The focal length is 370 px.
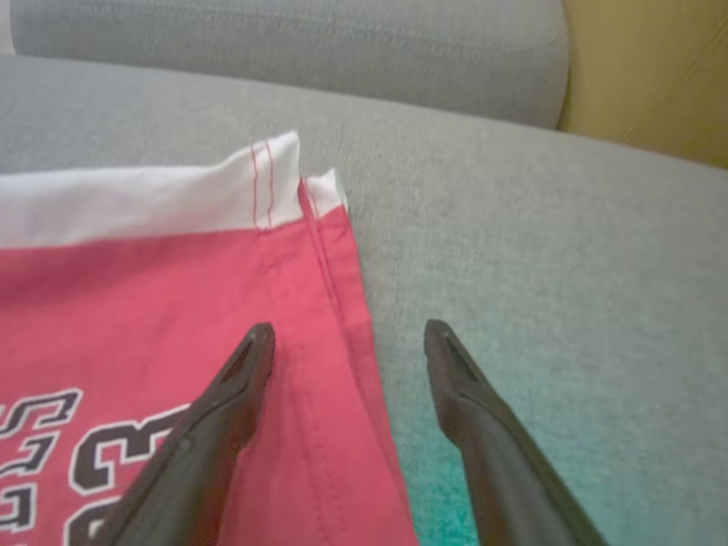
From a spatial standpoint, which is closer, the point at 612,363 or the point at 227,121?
the point at 612,363

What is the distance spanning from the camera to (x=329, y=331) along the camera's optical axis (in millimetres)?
110

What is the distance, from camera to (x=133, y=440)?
0.084m

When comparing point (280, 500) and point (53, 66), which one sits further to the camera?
point (53, 66)

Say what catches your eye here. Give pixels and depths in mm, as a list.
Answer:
- red cloth [86, 318]: 103 mm

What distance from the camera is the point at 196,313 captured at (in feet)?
0.360

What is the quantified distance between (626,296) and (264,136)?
0.164 m

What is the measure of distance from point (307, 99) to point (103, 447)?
0.184 metres

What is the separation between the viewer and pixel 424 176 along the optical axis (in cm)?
17.0

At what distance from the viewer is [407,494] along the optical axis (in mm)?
93

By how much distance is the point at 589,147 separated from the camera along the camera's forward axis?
0.666 ft

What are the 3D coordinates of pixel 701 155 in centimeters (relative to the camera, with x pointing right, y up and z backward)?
(26.7, 9.3, -30.8)

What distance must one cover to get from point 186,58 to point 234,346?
13.22 inches

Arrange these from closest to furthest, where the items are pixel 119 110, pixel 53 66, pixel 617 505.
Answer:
1. pixel 617 505
2. pixel 119 110
3. pixel 53 66

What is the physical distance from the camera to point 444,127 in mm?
198

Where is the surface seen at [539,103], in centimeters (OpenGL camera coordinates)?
(16.0, 15.5, -36.1)

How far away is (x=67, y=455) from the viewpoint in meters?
0.080

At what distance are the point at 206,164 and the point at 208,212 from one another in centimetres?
5.1
